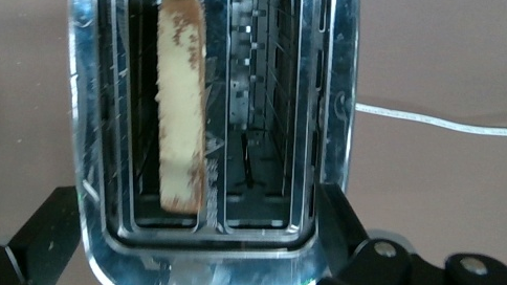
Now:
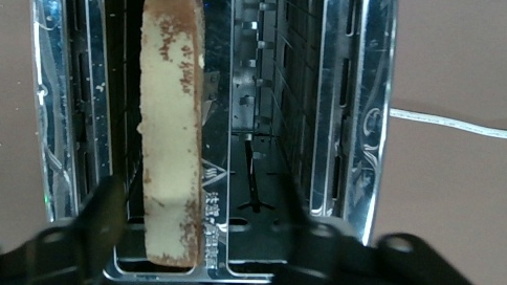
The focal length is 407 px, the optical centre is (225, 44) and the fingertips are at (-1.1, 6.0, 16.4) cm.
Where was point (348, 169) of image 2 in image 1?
[323, 140]
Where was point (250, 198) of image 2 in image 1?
[245, 177]
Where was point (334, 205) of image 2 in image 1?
[313, 172]
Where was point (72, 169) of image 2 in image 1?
[99, 140]
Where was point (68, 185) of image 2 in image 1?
[95, 155]
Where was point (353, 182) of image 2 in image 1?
[327, 152]
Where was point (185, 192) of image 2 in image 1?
[192, 145]
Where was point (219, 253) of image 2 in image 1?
[218, 212]
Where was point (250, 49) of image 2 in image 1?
[246, 51]
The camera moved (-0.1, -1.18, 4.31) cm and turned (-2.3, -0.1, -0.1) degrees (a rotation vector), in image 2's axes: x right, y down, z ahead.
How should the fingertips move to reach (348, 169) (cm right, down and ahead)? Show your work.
Match in image 1: (323, 140)
Lens distortion: small
Without the rotation = (323, 140) rotated by (2.3, 0.1, 0.1) degrees = (323, 123)
Disparity in y = 123 - 169 = -46 px
Pixels from centre = 123 - 44 = 79 px
Depth = (focal length * move down - pixels from centre * move ahead) / disparity = (407 * (-1.18) - 79 * 4.31) / (-46) = (-480.26 - 340.49) / (-46) = -820.75 / (-46) = 17.8 cm
Right of the camera = (x - centre x) * depth / focal length = (348 - 225) * 17.8 / 407 = 5.4 cm
Down from the camera = (y - centre y) * depth / focal length = (169 - 44) * 17.8 / 407 = 5.5 cm
Offset = (right, down, depth) - fingertips = (5.4, 5.5, 17.8) - (-1.1, 6.0, 16.4) = (6.5, -0.5, 1.4) cm
If I closed now, would that point be between the fingertips? no
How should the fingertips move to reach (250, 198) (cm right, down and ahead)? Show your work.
Match in image 1: (245, 177)
Lens distortion: small
Without the rotation = (245, 177) rotated by (2.3, 0.1, 0.1) degrees = (245, 159)
Disparity in y = 159 - 198 = -39 px
Pixels from centre = 159 - 44 = 115 px
Depth = (focal length * move down - pixels from centre * move ahead) / disparity = (407 * (-1.18) - 115 * 4.31) / (-39) = (-480.26 - 495.65) / (-39) = -975.91 / (-39) = 25.0 cm
Right of the camera = (x - centre x) * depth / focal length = (250 - 225) * 25.0 / 407 = 1.5 cm
Down from the camera = (y - centre y) * depth / focal length = (198 - 44) * 25.0 / 407 = 9.5 cm
Offset = (right, down, depth) - fingertips = (1.5, 9.5, 25.0) - (-1.1, 6.0, 16.4) = (2.6, 3.5, 8.6) cm
If I closed now, would that point be between the fingertips? no
